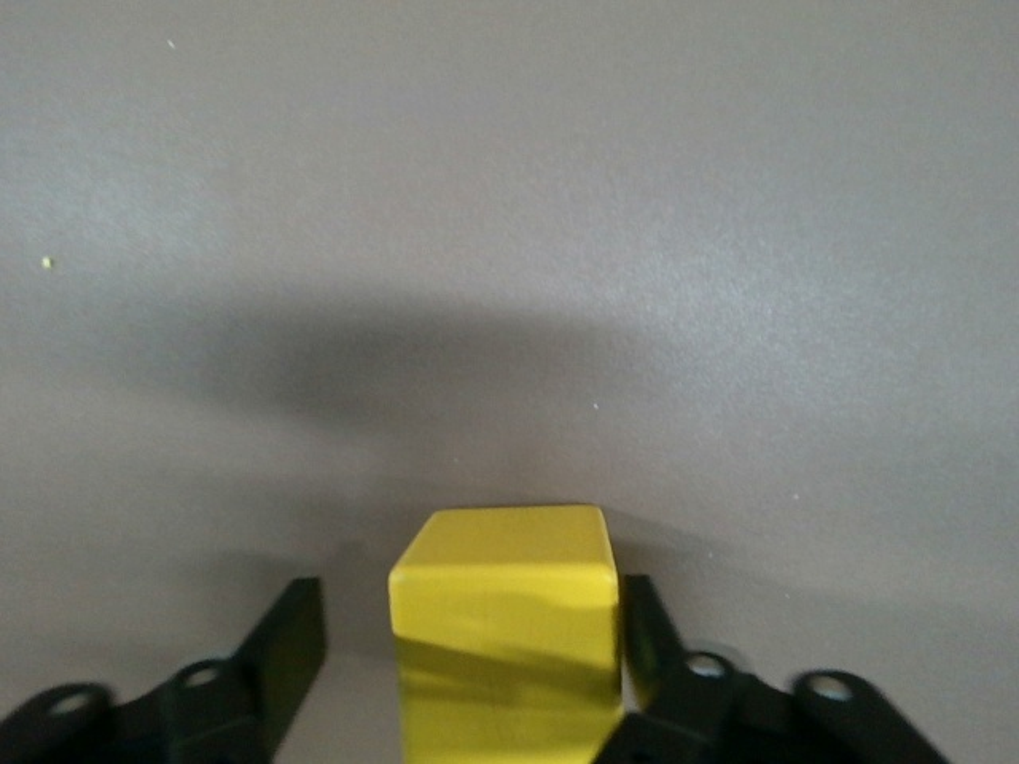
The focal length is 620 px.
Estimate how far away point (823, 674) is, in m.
0.108
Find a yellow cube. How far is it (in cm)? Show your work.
Location: (503, 596)
Endpoints: (397, 641), (617, 633)
Size in the image = sqrt((617 - 397)^2 + (641 - 633)^2) = 220 px
True size: about 4.8 cm
Distance = focal length * true size / size in the image = 620 * 4.8 / 220 = 13.5 cm
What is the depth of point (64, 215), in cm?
18.5
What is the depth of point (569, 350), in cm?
17.3
